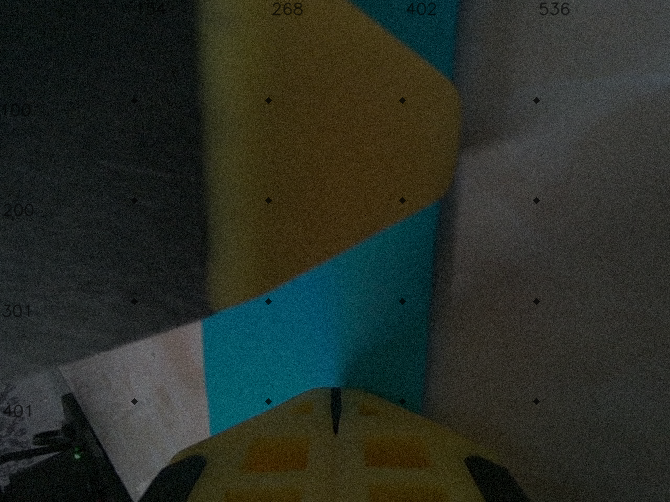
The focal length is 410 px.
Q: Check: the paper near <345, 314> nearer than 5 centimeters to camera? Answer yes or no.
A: no
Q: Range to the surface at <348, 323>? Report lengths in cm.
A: 8.9 centimeters
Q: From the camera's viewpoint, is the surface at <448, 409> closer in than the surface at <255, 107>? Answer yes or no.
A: no
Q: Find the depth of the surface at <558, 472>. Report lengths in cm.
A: 7.0 centimeters
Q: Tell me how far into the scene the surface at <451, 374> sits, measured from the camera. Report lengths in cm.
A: 8.2 centimeters
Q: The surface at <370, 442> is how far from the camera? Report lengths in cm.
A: 7.0 centimeters
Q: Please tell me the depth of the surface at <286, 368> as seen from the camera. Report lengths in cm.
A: 10.7 centimeters
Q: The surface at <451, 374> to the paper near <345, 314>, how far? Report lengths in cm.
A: 2.5 centimeters
